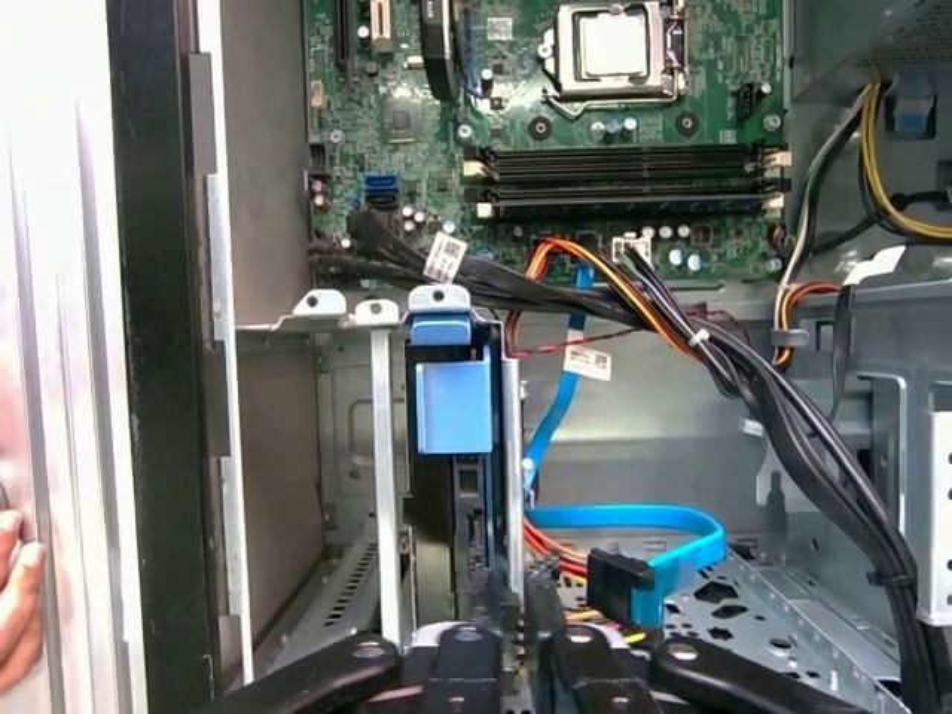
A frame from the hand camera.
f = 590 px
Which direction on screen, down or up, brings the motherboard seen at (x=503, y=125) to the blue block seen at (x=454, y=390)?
down

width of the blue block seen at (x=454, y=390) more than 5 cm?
no

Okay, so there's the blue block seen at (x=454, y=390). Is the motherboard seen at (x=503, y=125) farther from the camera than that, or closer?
farther

